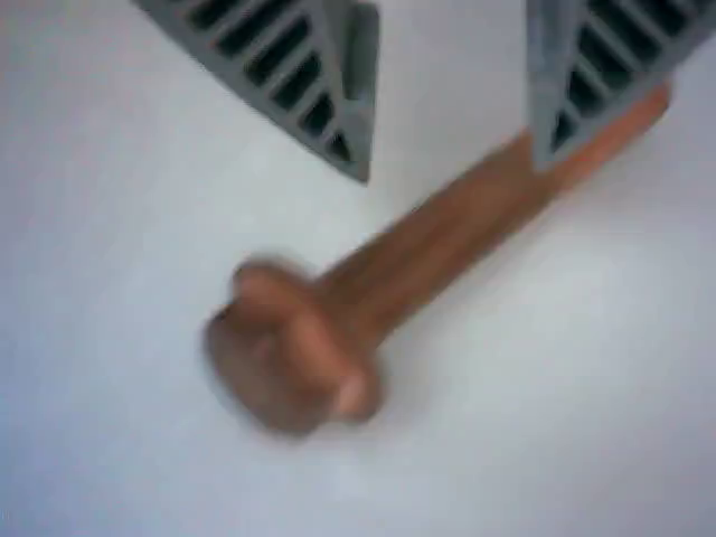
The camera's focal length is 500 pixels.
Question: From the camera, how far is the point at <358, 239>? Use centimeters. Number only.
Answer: 16

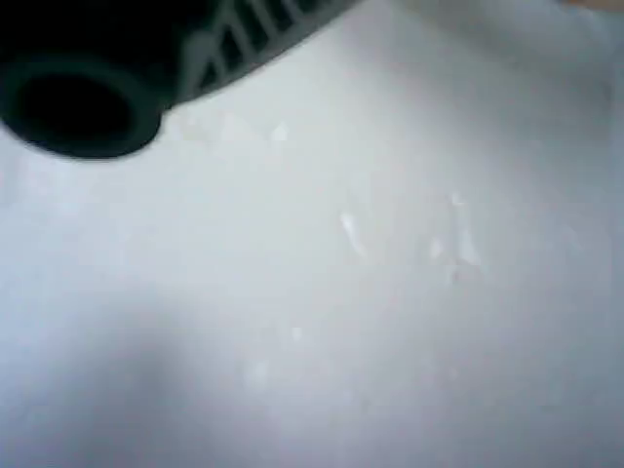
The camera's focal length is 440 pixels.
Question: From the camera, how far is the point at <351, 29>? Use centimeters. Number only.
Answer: 16

